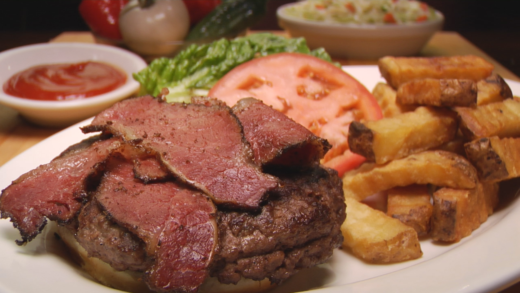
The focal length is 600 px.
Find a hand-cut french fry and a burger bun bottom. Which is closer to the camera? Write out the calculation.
Hand-cut french fry: at (410, 174), depth ~ 27.3 cm
Burger bun bottom: at (136, 278), depth ~ 22.9 cm
Compare the depths: 22.9 < 27.3
Closer: burger bun bottom
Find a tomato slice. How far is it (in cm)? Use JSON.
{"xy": [305, 98], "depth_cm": 33.8}
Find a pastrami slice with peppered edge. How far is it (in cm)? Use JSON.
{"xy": [192, 146], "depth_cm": 24.1}
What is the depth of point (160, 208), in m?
0.223
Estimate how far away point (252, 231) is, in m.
0.224
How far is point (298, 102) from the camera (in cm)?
33.5
